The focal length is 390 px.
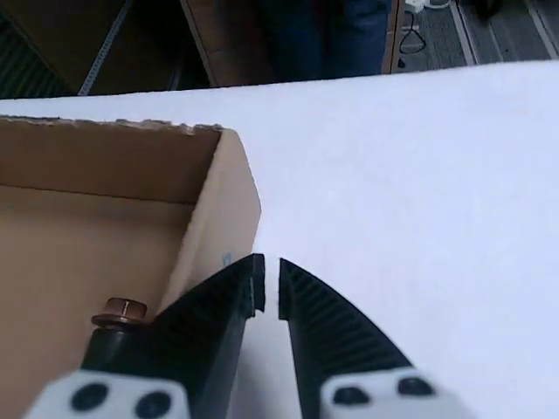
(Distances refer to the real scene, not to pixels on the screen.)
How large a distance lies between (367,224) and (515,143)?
3.77 inches

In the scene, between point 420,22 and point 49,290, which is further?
point 420,22

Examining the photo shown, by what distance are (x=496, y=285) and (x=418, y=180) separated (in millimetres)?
64

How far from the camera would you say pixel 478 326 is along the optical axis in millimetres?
170

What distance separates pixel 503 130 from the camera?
0.221m

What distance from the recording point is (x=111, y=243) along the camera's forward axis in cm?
21.2

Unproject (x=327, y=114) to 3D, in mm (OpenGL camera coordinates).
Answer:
(25, 59, -244)

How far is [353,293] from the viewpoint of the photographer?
185 mm

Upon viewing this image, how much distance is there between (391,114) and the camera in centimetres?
23.8

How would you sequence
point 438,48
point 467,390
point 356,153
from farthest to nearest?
point 438,48 → point 356,153 → point 467,390

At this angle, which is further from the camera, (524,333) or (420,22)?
(420,22)

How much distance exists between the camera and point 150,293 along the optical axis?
0.195m

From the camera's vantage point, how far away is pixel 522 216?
0.194 m

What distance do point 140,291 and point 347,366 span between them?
140mm

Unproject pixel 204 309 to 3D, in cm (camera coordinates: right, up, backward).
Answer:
(-2.3, -2.7, -10.8)

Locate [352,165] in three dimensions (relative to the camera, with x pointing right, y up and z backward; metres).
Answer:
(0.037, 0.025, -0.223)

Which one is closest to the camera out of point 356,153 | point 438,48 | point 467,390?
point 467,390

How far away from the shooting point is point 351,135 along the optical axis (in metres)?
0.234

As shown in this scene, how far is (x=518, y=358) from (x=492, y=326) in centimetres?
1.5

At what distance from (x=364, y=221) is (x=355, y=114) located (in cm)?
7.5

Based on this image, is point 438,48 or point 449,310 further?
point 438,48

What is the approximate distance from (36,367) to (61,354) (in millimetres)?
13

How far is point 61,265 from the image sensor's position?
0.684ft
